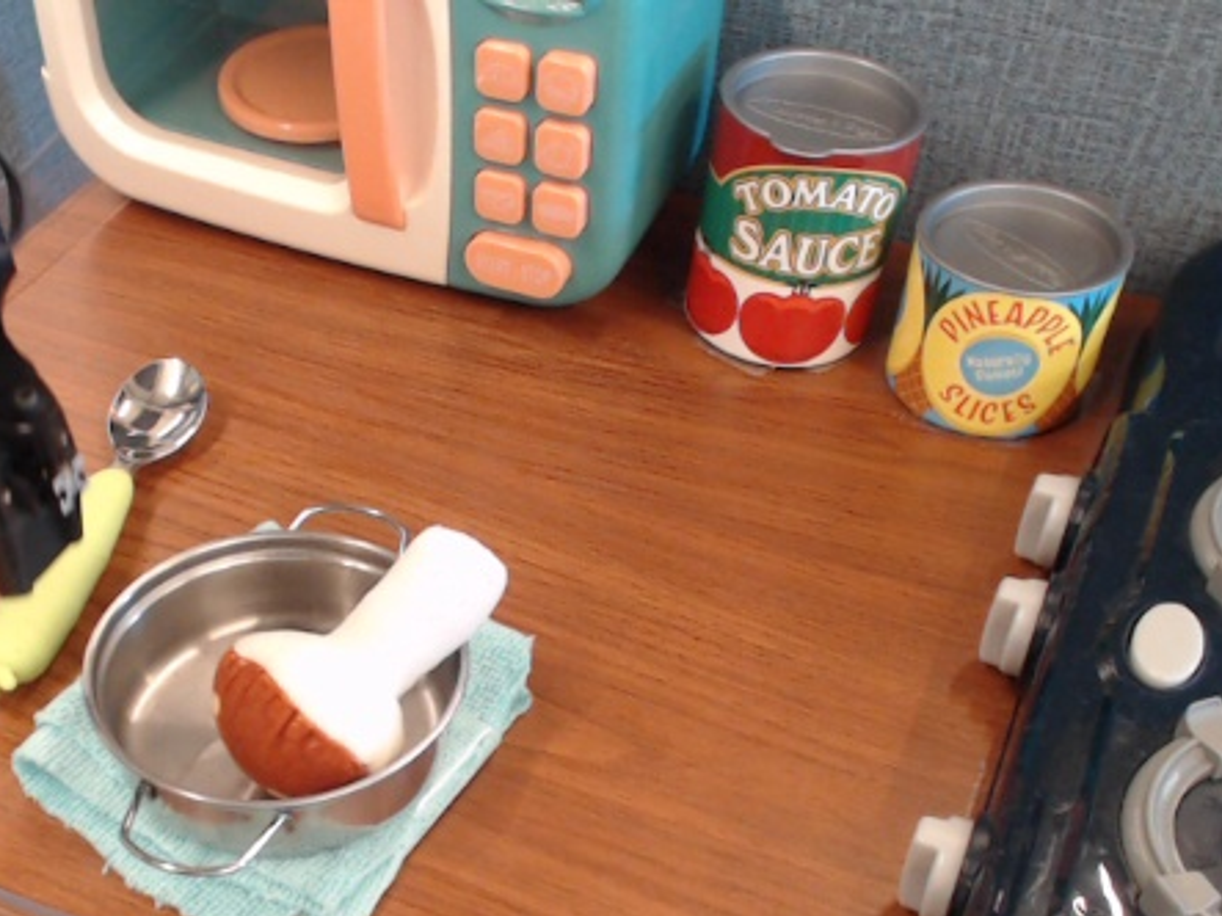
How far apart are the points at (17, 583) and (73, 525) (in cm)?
2.2
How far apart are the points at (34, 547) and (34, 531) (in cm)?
0.5
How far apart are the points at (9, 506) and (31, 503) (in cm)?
0.8
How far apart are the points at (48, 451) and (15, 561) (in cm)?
3.6
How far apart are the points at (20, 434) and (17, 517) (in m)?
0.021
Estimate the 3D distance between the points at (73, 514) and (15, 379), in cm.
5.3
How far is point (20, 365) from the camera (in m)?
0.372
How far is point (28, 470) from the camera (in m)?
0.378
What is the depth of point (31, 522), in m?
0.408
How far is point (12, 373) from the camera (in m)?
0.371
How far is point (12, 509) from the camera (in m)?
0.384
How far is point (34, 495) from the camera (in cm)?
38.5
